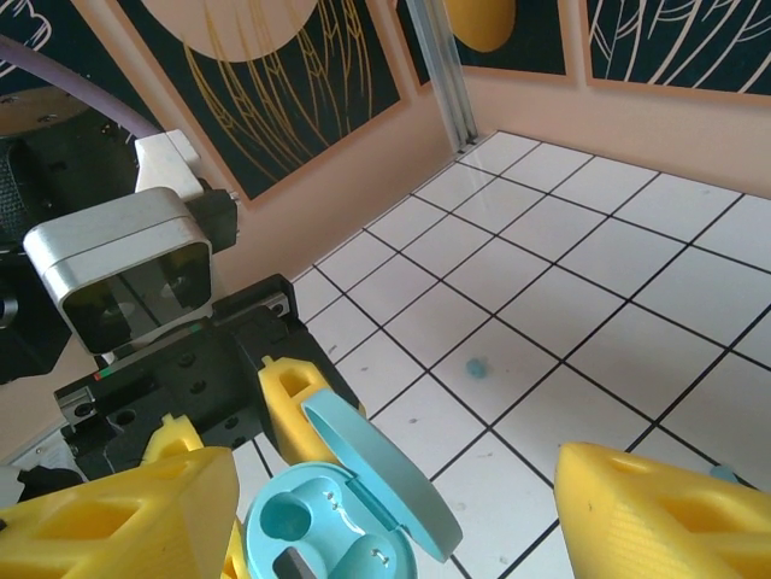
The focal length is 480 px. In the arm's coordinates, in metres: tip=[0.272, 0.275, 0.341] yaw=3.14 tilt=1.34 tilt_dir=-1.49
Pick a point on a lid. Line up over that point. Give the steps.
Lid: at (381, 467)
Going straight down, the gripper lands at: (454, 555)
Gap right in the picture ~ -0.012 m
Gap up in the picture ~ 0.016 m
Picture right, in the arm's axes = (cos(yaw), sin(yaw)) = (cos(3.14), sin(3.14)) = (-1.000, 0.002)
Picture up, in the arm's axes = (-sin(yaw), cos(yaw)) = (-0.002, -1.000)
Move = gap right * picture right + gap up * picture up = -0.012 * (-1.000, 0.002) + 0.016 * (-0.002, -1.000) = (0.012, -0.016) m
Target = tip + move = (0.272, 0.275) + (0.012, -0.016) = (0.284, 0.259) m
Distance to move = sqrt(0.012**2 + (-0.016)**2) = 0.02000 m
Lined up before moving (within 0.02 m)? 0.02000 >= 0.02, so no
